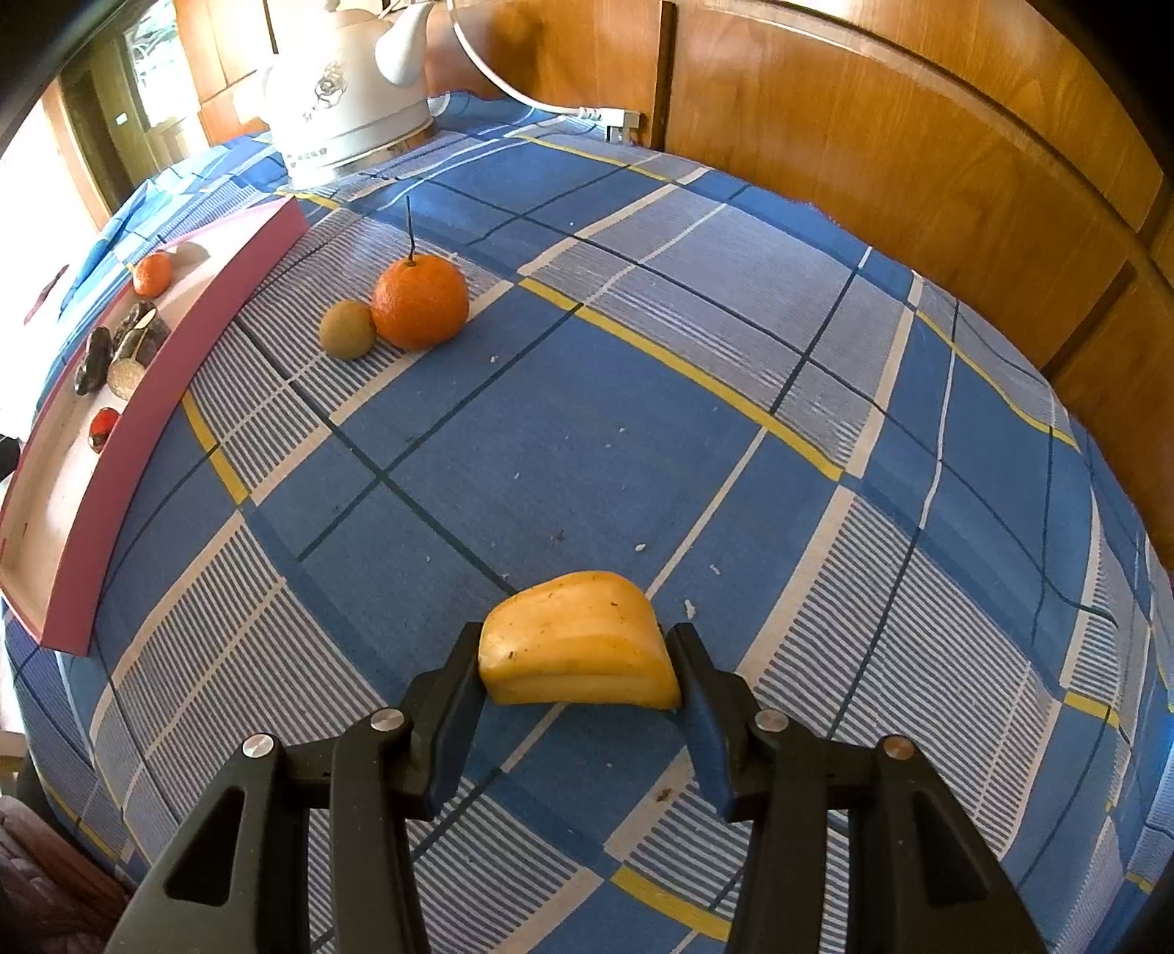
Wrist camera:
Prompt: If a torch held at the camera lights two identical objects, which ends up lit more strongly, the yellow fruit wedge or the small yellow fruit near column 348, row 329?
A. the small yellow fruit
B. the yellow fruit wedge
Response: B

Prompt: To keep a tool well away from the small yellow fruit near column 348, row 329, on which side of the yellow fruit wedge should it wait, left or right in the image?
A. right
B. left
Response: A

Prompt: Suppose the frame were flipped horizontally; would the small yellow fruit near column 348, row 329 then be rightward of the yellow fruit wedge?
A. no
B. yes
Response: B

Prompt: Which direction should the small yellow fruit near column 348, row 329 be pushed, toward the camera or away from the camera, so it ends up the same distance from the lens as the yellow fruit wedge?
A. toward the camera
B. away from the camera
Response: A

